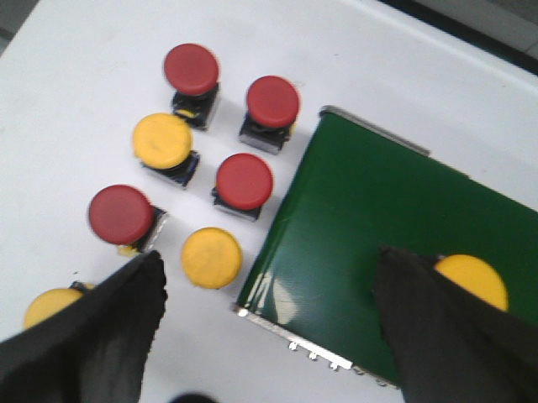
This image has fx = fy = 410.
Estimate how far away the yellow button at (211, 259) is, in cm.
24.9
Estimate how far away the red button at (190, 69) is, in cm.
27.3
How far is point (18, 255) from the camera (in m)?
0.311
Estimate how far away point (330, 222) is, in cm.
27.4
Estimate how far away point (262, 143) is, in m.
0.331
